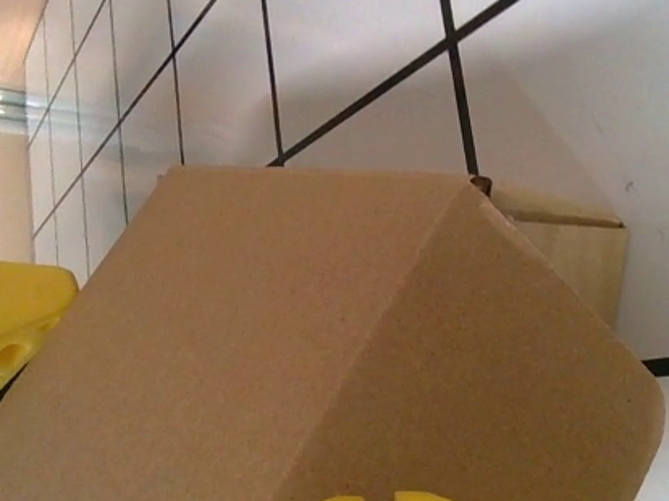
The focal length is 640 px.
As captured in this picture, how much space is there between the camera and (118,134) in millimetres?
449

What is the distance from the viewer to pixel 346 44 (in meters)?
0.232

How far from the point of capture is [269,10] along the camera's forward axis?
0.279 m

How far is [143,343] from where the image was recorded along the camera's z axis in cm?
16.2

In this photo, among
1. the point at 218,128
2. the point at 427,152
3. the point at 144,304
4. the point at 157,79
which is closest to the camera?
the point at 144,304

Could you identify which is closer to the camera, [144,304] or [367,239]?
[367,239]

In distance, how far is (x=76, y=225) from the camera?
21.33 inches

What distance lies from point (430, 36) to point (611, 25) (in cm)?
6.2

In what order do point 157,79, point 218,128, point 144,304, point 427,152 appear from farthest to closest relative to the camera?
point 157,79 > point 218,128 > point 427,152 > point 144,304

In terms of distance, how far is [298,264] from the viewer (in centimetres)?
13.5

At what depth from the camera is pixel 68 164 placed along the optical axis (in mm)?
562

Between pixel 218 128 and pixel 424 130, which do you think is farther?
pixel 218 128

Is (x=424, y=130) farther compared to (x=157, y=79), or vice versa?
(x=157, y=79)

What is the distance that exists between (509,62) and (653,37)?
0.131ft

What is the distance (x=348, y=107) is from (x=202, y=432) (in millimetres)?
141

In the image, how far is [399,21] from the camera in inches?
8.23

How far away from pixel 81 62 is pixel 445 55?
42.0 cm

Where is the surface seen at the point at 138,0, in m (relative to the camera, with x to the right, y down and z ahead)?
(-0.123, -0.157, 0.419)

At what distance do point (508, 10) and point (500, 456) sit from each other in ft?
0.392

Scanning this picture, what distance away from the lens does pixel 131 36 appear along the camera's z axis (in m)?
0.427

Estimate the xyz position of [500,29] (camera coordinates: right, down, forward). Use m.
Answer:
(0.045, -0.060, 0.175)

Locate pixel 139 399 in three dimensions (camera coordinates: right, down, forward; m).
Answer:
(-0.045, 0.035, 0.147)

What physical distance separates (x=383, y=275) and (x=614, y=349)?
0.051 metres
